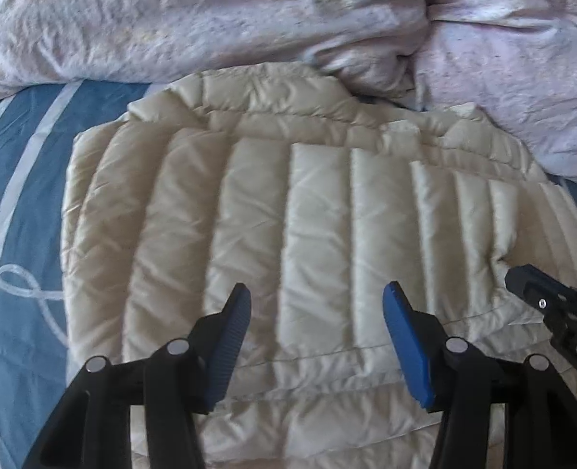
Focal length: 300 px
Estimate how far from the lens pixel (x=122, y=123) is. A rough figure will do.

about 19 cm

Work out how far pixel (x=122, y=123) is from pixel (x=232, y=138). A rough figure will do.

about 9 cm

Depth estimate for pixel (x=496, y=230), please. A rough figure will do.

about 21 cm

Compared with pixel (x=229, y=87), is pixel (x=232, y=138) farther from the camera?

no

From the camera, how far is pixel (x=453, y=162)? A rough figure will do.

about 27 cm

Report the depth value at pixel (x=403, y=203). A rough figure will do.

about 20 cm

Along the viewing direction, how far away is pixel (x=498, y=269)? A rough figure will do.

about 20 cm

